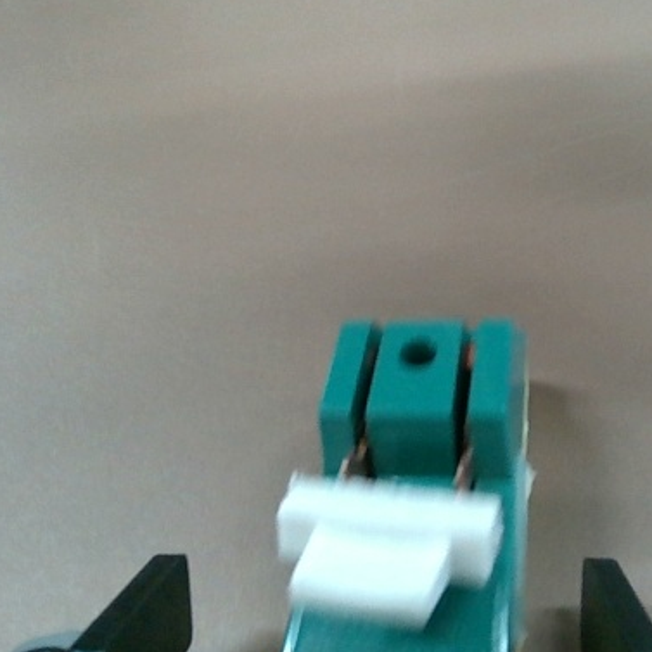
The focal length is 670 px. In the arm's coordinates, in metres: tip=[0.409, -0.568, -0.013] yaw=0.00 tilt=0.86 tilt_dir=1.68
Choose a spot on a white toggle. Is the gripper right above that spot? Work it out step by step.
White toggle: at (384, 547)
Where the gripper would land: (385, 596)
Offset right in the image ≈ 0.011 m
Offset up in the image ≈ -0.013 m, ignoring height (the point only appears above the landing spot because of the viewpoint)
Image right, in the arm's axes = (cos(yaw), sin(yaw)) = (cos(0.00), sin(0.00)) = (1.000, 0.000)
Image up, in the arm's axes = (-sin(yaw), cos(yaw)) = (0.000, 1.000)
Move = offset right × image right + offset up × image up = 0.011 × (1.000, 0.000) + (-0.013) × (0.000, 1.000) = (0.011, -0.013) m
Target = tip + move = (0.409, -0.568) + (0.011, -0.013) = (0.420, -0.581) m
Length of the move = √(0.011² + (-0.013)²) = 0.017 m
Lined up (within 0.02 m)? 0.017 < 0.02, so yes
